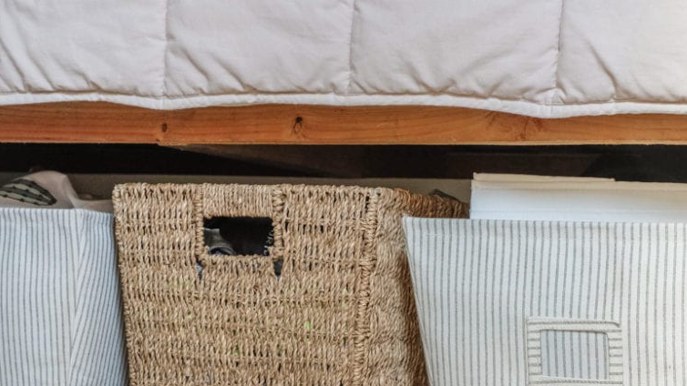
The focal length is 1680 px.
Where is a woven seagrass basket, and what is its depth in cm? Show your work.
Position in the image: (274, 323)
Edge pixels: (118, 260), (427, 383)
Size in the image = √((427 - 118)² + (383 - 260)²) = 333 px
True size ≈ 32.8 cm
Depth = focal length × true size / size in the image = 1680 × 32.8 / 333 = 165.5 cm
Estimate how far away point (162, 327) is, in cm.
169.9
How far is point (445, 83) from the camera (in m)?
1.536
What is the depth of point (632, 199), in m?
1.558
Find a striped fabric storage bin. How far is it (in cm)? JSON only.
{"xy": [616, 353], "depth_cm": 150.8}
